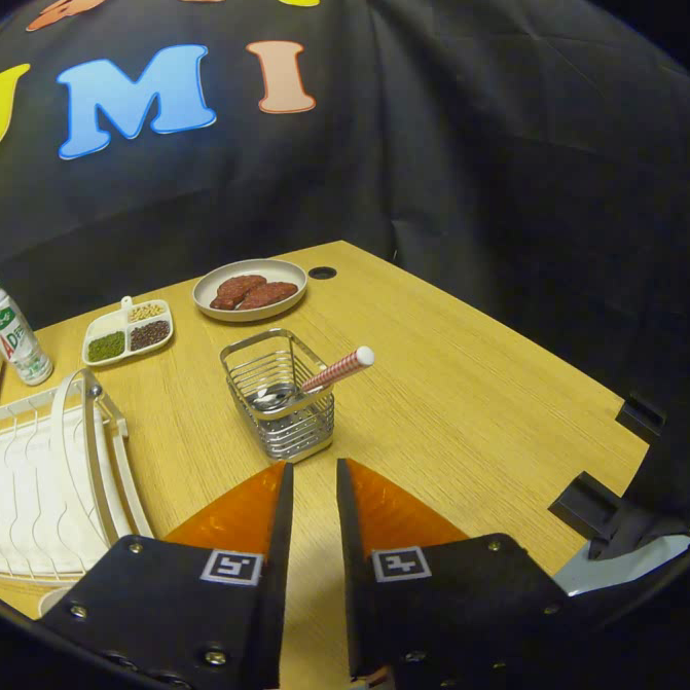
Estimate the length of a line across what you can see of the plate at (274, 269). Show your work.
Actual span ≈ 20.2 cm
Opposite edges: (192, 297), (307, 284)
Span in pixels = √((307 − 192)² + (297 − 284)²) = 116 px
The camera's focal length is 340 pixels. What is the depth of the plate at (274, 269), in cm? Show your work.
Depth = focal length × actual span ÷ span in pixels = 340 × 20.2 ÷ 116 = 59.2 cm
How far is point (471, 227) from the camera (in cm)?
80.5
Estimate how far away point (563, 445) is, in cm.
27.0
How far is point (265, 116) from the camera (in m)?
0.678
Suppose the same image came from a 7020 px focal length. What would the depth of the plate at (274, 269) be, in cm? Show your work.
Depth = focal length × actual span ÷ span in pixels = 7020 × 20.2 ÷ 116 = 1222.4 cm
